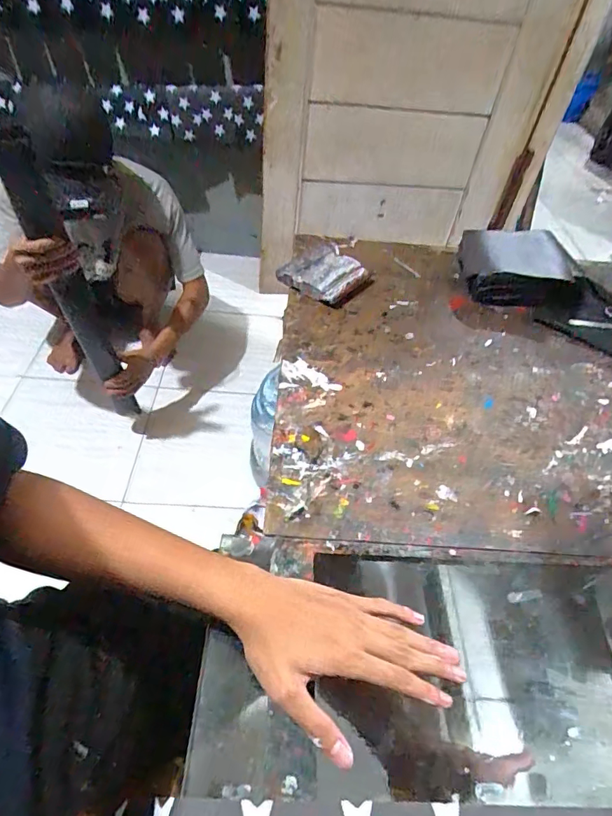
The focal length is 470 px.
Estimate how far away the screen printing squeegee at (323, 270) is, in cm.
76.0
